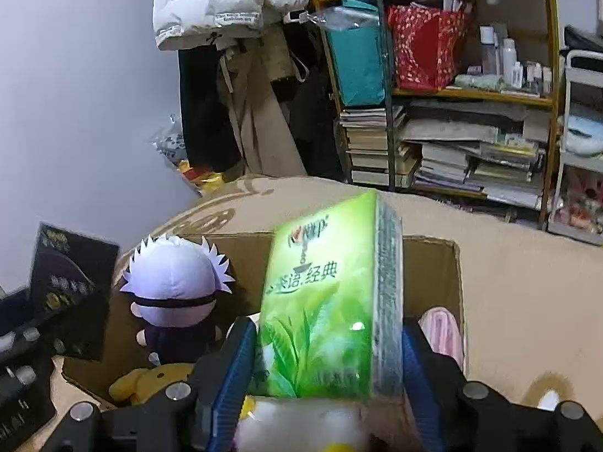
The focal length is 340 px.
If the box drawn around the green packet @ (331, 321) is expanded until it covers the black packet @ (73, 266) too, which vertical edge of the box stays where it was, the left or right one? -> Right
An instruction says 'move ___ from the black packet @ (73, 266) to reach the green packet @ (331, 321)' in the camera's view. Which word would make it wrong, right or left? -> Left
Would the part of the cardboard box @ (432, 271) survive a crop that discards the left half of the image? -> Yes
